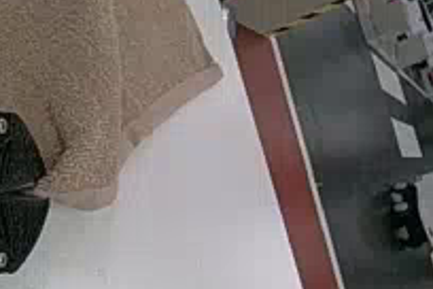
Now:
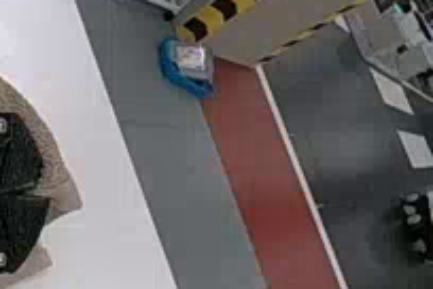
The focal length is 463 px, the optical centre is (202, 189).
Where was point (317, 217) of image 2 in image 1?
[316, 196]
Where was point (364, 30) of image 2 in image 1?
[369, 13]
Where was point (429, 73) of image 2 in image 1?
[423, 64]
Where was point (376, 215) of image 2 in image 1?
[367, 200]
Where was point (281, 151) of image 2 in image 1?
[288, 126]
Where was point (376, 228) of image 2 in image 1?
[366, 212]
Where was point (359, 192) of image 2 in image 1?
[354, 175]
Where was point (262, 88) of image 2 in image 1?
[275, 59]
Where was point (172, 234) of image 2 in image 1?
hidden
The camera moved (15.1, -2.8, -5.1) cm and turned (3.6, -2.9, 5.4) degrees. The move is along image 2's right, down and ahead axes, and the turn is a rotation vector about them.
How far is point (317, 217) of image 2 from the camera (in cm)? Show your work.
In image 1: (316, 196)
Lens distortion: small
With the camera's turn undone = (316, 196) rotated by (-3.6, 2.9, -5.4) degrees = (343, 213)
Parallax in x = 343 - 317 = 26 px
Pixels from centre = 343 - 202 = 141 px
Depth = (focal length · move right - pixels from centre · move ahead) / parallax = (463 · 15.1 - 141 · (-5.1)) / 26 = (6991.3 - (-719.1)) / 26 = 7710.4 / 26 = 296.6 cm
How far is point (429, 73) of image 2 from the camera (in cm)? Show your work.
In image 1: (423, 64)
Lens distortion: small
With the camera's turn undone = (423, 64) rotated by (-3.6, 2.9, -5.4) degrees = (437, 71)
Parallax in x = 437 - 429 = 8 px, too small to triangulate
Estimated depth ≈ 1058.4 cm
